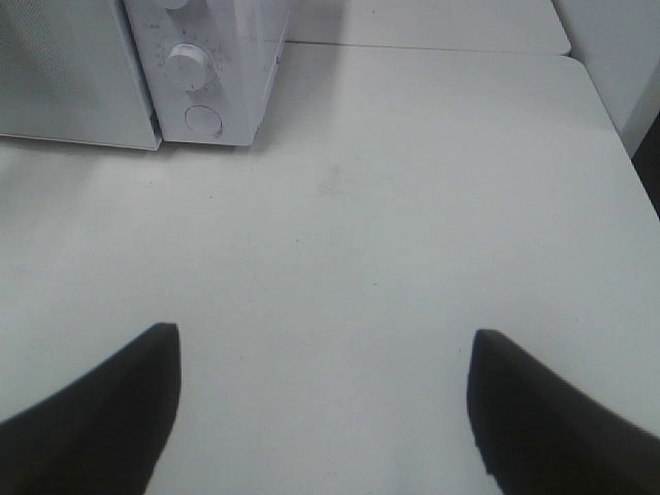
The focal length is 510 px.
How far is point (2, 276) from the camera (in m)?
0.433
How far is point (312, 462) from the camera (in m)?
0.333
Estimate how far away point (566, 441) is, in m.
0.082
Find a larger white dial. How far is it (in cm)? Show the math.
Pixel: (189, 66)
Opposite edges: (173, 83), (204, 52)
Apparent size = √((204 − 173)² + (83 − 52)²) = 44 px
Physical size ≈ 4.0 cm
Distance from the camera = focal length × physical size ÷ apparent size = 510 × 4.0 ÷ 44 = 46.4 cm
